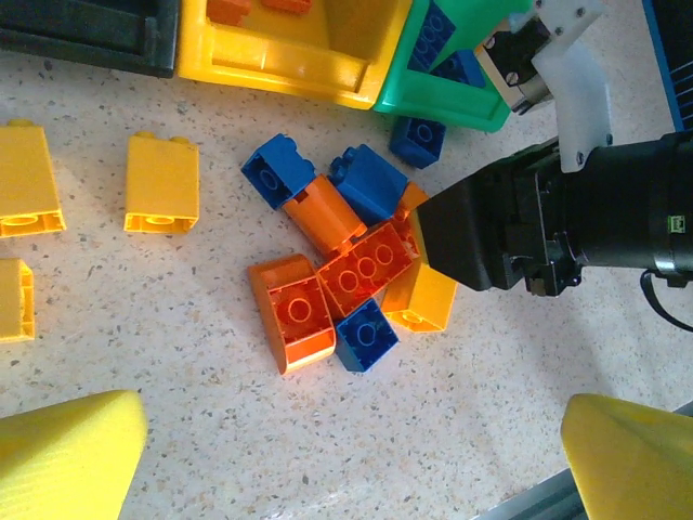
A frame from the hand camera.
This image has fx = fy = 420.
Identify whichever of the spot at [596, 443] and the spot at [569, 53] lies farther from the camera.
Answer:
Looks like the spot at [569, 53].
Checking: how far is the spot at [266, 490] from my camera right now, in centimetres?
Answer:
Depth: 22.4 centimeters.
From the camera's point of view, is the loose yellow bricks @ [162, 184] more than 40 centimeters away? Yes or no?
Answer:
no
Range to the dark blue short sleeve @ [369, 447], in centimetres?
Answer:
I can't find the dark blue short sleeve in this picture.
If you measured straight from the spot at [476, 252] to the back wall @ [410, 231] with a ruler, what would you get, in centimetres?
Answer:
I don't see any back wall in this image.
